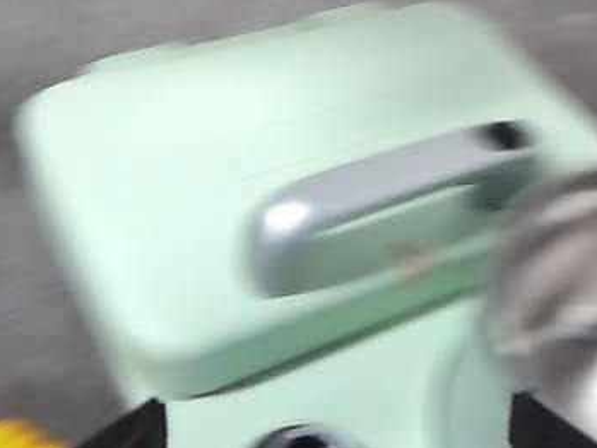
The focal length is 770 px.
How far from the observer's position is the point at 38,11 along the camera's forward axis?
0.55 m

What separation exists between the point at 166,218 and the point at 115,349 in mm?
57

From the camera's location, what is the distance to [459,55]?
410mm

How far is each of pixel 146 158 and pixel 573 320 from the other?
19.0 cm

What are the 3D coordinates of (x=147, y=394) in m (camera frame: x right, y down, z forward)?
(-0.059, 0.067, 0.304)

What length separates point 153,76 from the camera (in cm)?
37.6

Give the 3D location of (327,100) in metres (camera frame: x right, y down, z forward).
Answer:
(0.014, -0.060, 0.375)

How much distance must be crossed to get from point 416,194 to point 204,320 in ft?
0.31

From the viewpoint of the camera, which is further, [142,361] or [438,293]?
[438,293]

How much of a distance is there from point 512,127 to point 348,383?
0.13m

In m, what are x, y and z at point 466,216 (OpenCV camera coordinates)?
(0.073, -0.003, 0.333)

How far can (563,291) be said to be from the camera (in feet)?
0.92

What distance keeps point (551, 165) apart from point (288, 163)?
126 millimetres

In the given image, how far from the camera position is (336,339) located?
1.049 ft

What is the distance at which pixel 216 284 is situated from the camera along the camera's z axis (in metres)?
0.30

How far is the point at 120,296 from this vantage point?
0.983 ft

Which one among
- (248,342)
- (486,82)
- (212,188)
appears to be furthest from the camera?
(486,82)

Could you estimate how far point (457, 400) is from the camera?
0.27 meters

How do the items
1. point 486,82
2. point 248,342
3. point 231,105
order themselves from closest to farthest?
1. point 248,342
2. point 231,105
3. point 486,82

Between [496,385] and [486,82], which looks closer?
[496,385]

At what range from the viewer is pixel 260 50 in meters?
0.40

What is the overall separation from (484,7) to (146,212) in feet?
1.30

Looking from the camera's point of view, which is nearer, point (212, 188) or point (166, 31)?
point (212, 188)
